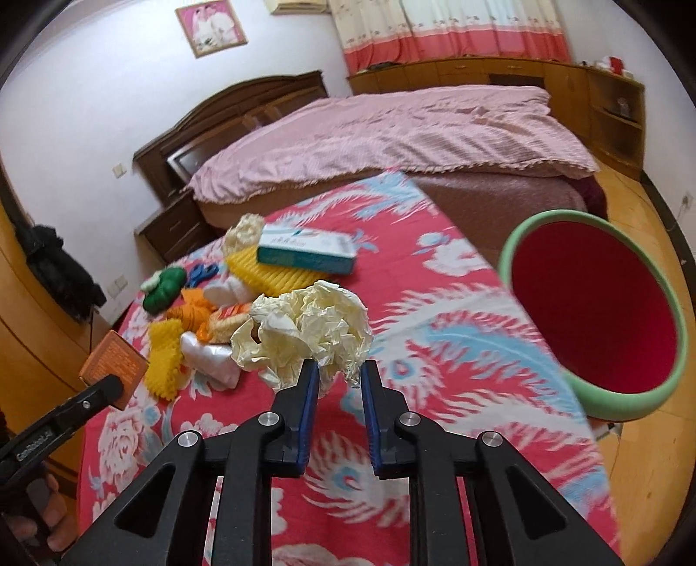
distance from camera to point 252,190? -> 1.04 m
Point 214,139 — depth? -> 1.62 m
What's the camera depth reading for point 185,330? -> 0.24 m
What's the 3D distance point 122,320 to point 117,312? -> 0.07 m
Nearer to camera: point 122,320, or point 250,96? -> point 122,320
Distance from point 250,96 to point 185,330? -> 2.39 m
need distance point 214,139 to point 252,190 -> 1.11 m
